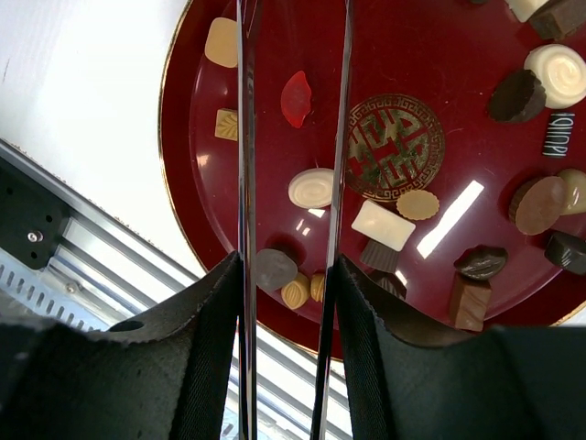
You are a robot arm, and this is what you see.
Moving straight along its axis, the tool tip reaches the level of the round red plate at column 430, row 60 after 5 in.
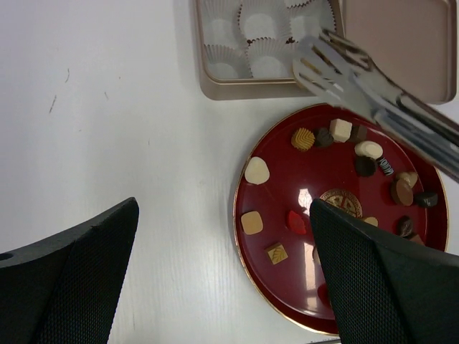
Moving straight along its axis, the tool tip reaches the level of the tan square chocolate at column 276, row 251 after 3 in.
